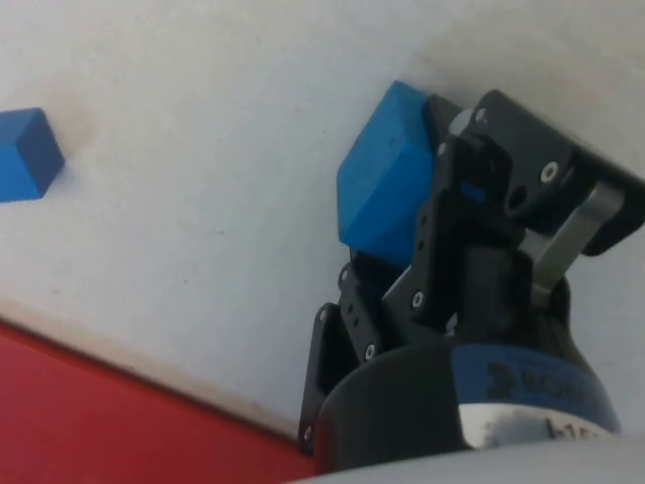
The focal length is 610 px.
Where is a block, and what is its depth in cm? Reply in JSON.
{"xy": [32, 160], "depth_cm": 25.9}
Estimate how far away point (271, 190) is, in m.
0.294
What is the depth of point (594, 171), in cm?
14.5
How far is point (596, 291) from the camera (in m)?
0.331
